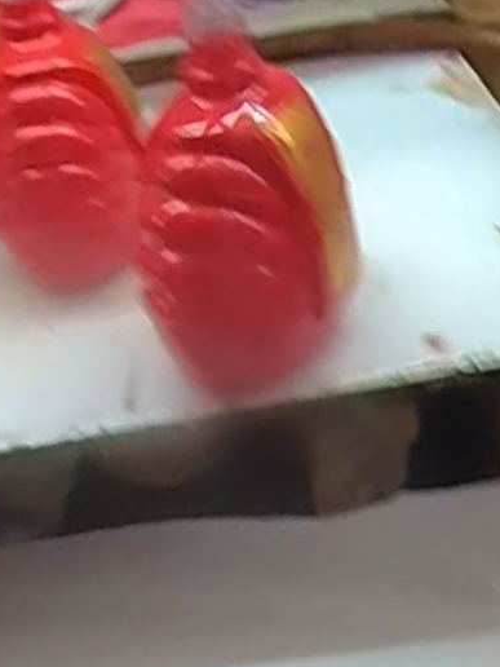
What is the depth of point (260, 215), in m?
0.419
